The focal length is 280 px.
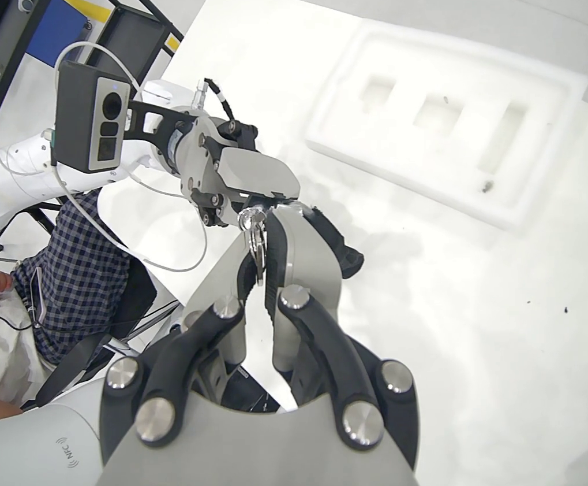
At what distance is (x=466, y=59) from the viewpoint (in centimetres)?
36.5

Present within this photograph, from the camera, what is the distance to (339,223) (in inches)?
17.54

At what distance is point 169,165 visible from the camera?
275mm

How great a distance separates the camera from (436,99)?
381 millimetres

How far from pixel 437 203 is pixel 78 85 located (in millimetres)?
423

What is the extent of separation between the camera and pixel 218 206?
21.5 cm

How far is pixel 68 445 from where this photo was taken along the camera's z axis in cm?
29.3

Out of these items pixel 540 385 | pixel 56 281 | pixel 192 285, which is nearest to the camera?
pixel 540 385

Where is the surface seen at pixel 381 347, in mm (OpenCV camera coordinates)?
(125, 153, 416)

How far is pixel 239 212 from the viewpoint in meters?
0.20

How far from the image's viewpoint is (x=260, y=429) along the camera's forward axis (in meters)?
0.06

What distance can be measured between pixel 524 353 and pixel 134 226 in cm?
70.1

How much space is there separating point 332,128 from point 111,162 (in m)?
0.32

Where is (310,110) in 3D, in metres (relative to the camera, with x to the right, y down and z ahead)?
(0.025, -0.226, 0.465)

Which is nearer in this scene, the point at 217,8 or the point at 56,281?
the point at 217,8

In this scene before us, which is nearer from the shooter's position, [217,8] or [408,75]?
[408,75]

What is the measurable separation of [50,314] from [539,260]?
0.95m

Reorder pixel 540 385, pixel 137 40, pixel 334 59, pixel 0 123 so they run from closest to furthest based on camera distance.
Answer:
pixel 540 385 < pixel 334 59 < pixel 137 40 < pixel 0 123

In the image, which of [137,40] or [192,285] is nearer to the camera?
[192,285]

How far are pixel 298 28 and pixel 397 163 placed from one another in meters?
0.32

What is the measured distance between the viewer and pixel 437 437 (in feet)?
1.27

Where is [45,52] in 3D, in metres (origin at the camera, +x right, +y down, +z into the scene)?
(-1.437, -1.103, 1.346)

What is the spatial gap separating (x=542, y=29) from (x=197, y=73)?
1145mm
